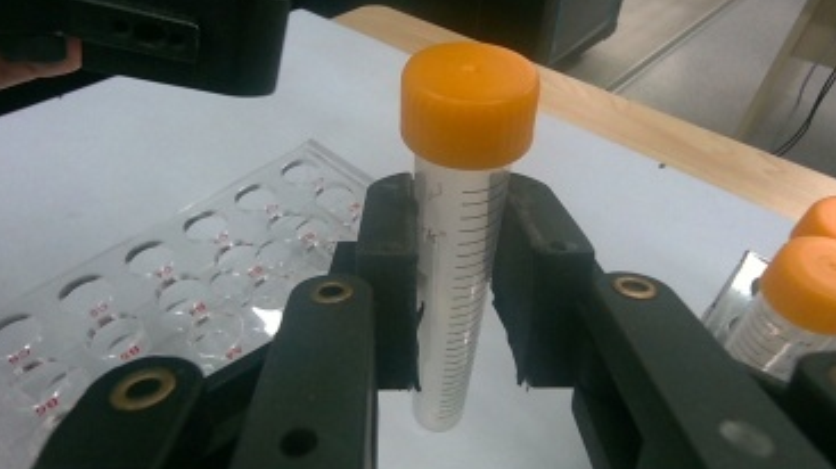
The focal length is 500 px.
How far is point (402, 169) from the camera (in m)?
0.339
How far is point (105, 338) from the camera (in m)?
0.166
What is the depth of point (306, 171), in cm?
22.8
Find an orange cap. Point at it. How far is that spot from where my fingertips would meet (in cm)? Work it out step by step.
Where the fingertips would meet: pixel (458, 249), depth ≈ 11.2 cm
Orange cap: pixel (470, 80), depth ≈ 6.8 cm
Forward = object depth − fingertip depth = 6.8 − 11.2 = -4.4 cm
Right of the fingertips ≈ -0.2 cm
Down from the fingertips ≈ -2.6 cm
Total distance = √(forward² + right² + down²) = √((-4.4)² + (-0.2)² + (-2.6)²) = 5.1 cm
